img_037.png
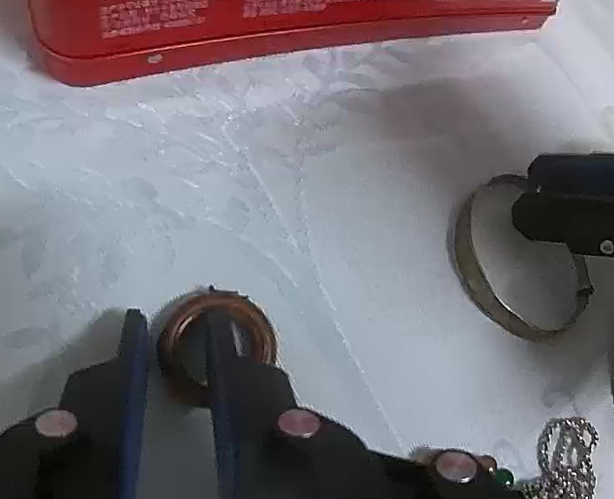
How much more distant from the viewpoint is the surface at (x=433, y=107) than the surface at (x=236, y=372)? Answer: about 8.4 cm
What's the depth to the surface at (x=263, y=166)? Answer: about 15.0 cm
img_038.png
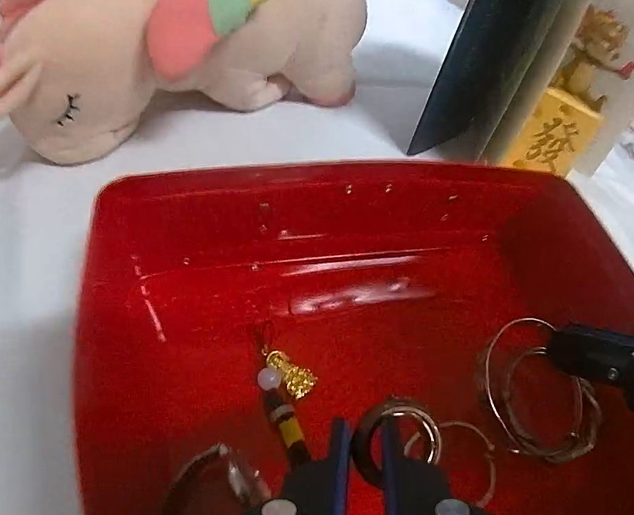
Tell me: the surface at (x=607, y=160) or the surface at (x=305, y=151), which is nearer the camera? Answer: the surface at (x=305, y=151)
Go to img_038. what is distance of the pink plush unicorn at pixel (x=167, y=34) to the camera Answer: about 20.3 cm
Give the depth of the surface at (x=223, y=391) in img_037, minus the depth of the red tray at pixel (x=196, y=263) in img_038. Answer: -12.2 cm
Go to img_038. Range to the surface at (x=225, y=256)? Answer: about 21.7 cm
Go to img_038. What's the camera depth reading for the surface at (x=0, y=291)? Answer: about 19.3 cm
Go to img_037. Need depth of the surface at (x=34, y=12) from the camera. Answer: about 12.5 cm
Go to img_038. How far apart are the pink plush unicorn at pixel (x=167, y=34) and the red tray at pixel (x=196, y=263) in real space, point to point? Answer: about 13.0 cm
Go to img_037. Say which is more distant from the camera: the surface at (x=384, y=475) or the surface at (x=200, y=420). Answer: the surface at (x=200, y=420)
